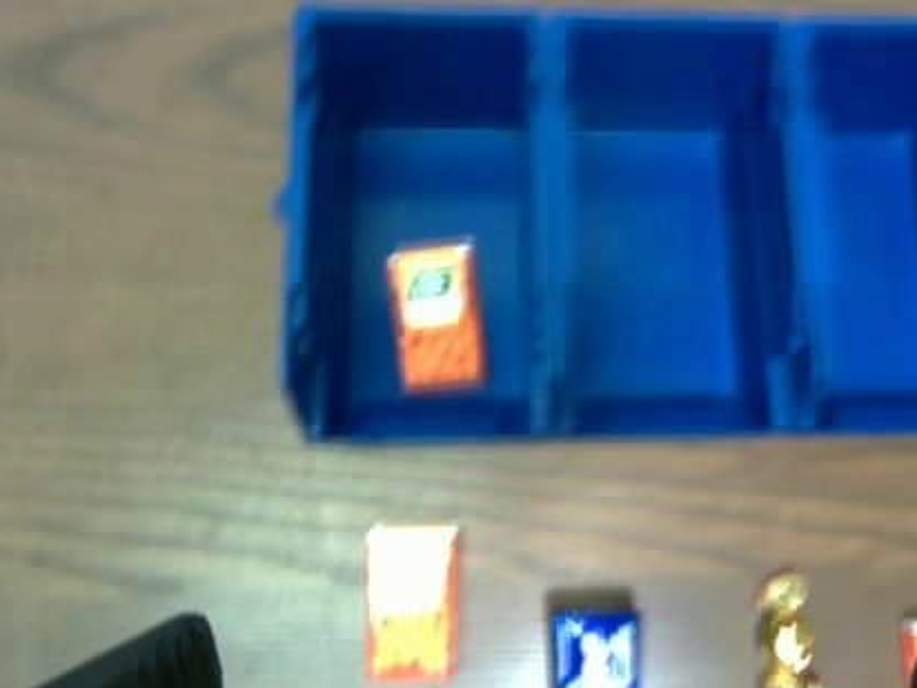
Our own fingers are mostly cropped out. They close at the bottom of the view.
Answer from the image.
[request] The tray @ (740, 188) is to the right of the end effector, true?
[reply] Yes
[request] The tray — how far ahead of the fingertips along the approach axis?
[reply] 11.1 inches
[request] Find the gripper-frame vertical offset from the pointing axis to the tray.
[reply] Up by 0.5 inches
